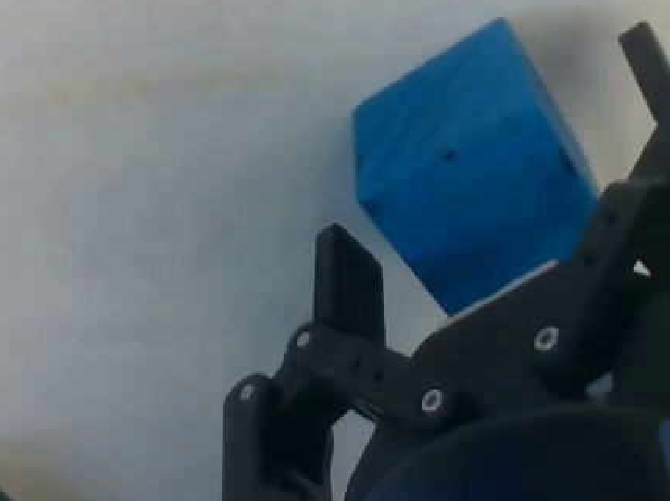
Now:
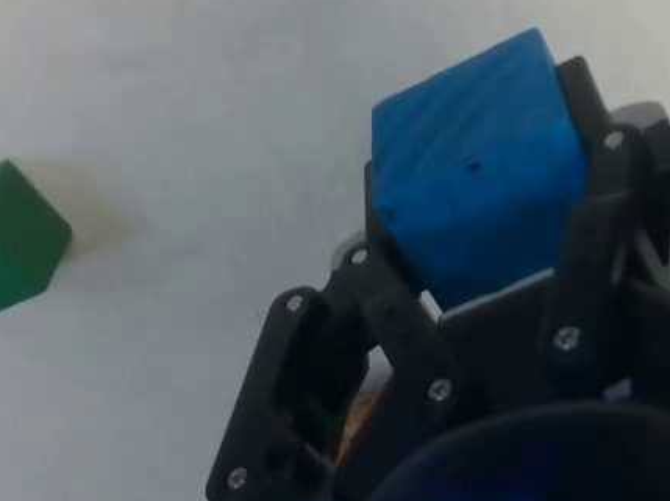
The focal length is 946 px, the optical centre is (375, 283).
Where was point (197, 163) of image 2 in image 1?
[199, 443]
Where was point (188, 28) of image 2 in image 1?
[205, 297]
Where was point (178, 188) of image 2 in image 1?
[171, 470]
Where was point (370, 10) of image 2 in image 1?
hidden
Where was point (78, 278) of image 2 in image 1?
out of view
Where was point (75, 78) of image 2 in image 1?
[46, 349]
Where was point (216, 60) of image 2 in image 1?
[238, 332]
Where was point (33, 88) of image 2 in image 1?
out of view
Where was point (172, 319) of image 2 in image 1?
out of view
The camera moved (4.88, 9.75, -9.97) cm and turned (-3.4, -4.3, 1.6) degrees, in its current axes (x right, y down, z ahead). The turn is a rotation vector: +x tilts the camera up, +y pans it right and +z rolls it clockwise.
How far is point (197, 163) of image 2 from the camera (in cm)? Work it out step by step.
Same point in image 1: (199, 443)
Lens distortion: small
Without the rotation = (199, 443) rotated by (3.4, 4.3, -1.6) degrees = (276, 388)
Disparity in y = 388 - 163 = 225 px
Pixels from centre = 388 - 283 = 105 px
Depth = (focal length · move down - pixels from centre · move ahead) / disparity = (946 · 9.75 - 105 · (-9.97)) / 225 = (9223.5 - (-1046.85)) / 225 = 10270.35 / 225 = 45.6 cm
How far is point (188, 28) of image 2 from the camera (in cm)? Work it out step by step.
Same point in image 1: (205, 297)
Lens distortion: small
Without the rotation = (205, 297) rotated by (3.4, 4.3, -1.6) degrees = (277, 245)
Disparity in y = 245 - 28 = 217 px
Pixels from centre = 245 - 283 = -38 px
Depth = (focal length · move down - pixels from centre · move ahead) / disparity = (946 · 9.75 - (-38) · (-9.97)) / 217 = (9223.5 - 378.86) / 217 = 8844.64 / 217 = 40.8 cm
